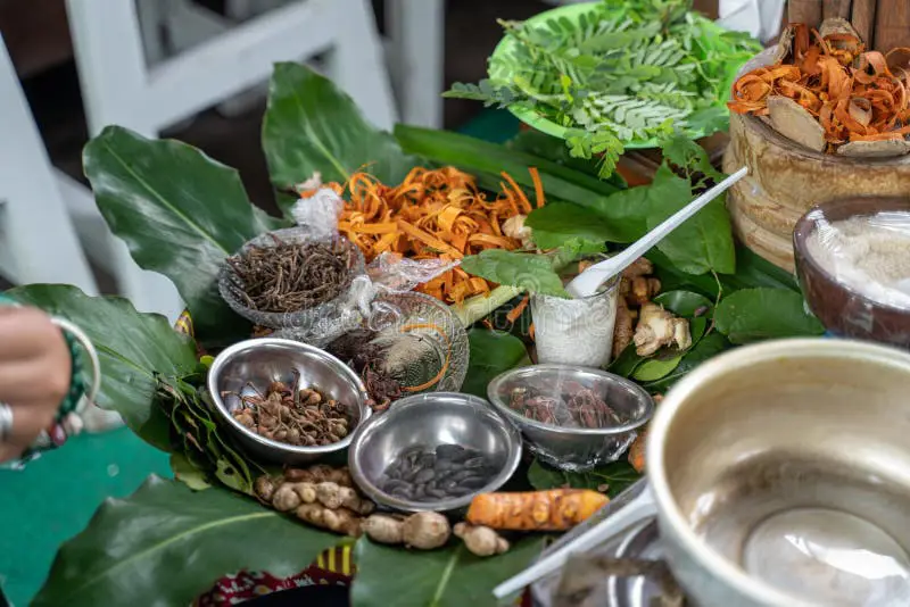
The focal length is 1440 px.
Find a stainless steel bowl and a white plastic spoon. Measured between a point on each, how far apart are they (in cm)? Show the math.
Stainless steel bowl: at (432, 433), depth ≈ 94.6 cm
White plastic spoon: at (645, 242), depth ≈ 96.0 cm
Offset in the image plane ≈ 18.9 cm
Depth offset = 96.0 - 94.6 = 1.4 cm
Straight-line distance = sqrt(offset in the image plane^2 + depth offset^2) = sqrt(18.9^2 + 1.4^2) = 19.0 cm
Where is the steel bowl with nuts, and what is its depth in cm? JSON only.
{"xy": [299, 393], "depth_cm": 96.7}
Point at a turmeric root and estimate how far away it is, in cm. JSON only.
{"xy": [535, 509], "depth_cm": 86.0}
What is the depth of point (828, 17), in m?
0.963
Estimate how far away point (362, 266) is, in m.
1.042
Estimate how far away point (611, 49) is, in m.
1.193
